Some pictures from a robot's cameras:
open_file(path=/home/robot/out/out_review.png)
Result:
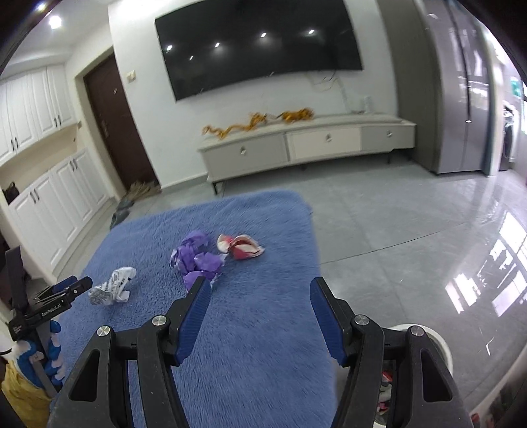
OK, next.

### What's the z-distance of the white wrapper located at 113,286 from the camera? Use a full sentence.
The distance between the lens and the white wrapper located at 113,286 is 27.6cm.

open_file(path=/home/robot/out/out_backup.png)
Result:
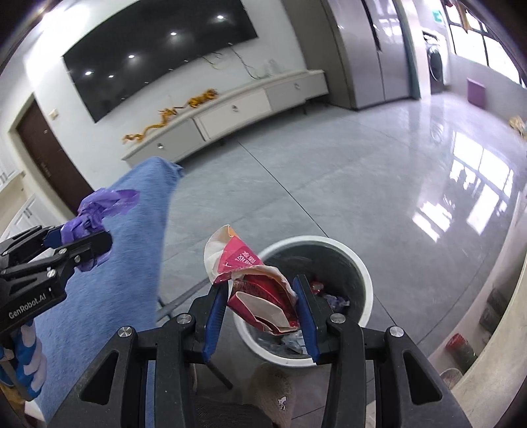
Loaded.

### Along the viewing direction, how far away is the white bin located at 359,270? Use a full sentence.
The distance from the camera to the white bin located at 359,270 is 32.4cm.

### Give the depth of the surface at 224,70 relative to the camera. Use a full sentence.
The depth of the surface at 224,70 is 131.4cm.

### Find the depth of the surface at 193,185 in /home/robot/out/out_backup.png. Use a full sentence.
The distance between the lens and the surface at 193,185 in /home/robot/out/out_backup.png is 129.4cm.

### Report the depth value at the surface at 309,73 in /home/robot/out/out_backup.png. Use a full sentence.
The range from the camera to the surface at 309,73 in /home/robot/out/out_backup.png is 129.5cm.

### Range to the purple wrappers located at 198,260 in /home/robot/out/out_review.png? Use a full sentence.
Looking through the camera, the purple wrappers located at 198,260 in /home/robot/out/out_review.png is about 29.0cm away.

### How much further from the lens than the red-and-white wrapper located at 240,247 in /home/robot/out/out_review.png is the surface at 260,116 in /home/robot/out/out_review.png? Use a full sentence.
Along the optical axis, the surface at 260,116 in /home/robot/out/out_review.png is offset behind the red-and-white wrapper located at 240,247 in /home/robot/out/out_review.png by 108.2cm.

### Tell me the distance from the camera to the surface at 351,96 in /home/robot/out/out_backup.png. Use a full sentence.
Along the camera's viewing axis, the surface at 351,96 in /home/robot/out/out_backup.png is 125.2cm out.

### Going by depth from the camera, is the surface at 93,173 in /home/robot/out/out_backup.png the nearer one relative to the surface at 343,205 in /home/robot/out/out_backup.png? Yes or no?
No.

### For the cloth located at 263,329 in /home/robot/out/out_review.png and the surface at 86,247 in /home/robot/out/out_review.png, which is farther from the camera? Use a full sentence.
Between the cloth located at 263,329 in /home/robot/out/out_review.png and the surface at 86,247 in /home/robot/out/out_review.png, the object deeper in the scene is the surface at 86,247 in /home/robot/out/out_review.png.

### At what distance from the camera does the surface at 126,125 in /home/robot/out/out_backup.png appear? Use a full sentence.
The depth of the surface at 126,125 in /home/robot/out/out_backup.png is 129.4cm.

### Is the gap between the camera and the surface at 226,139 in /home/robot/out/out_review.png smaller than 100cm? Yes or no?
No.

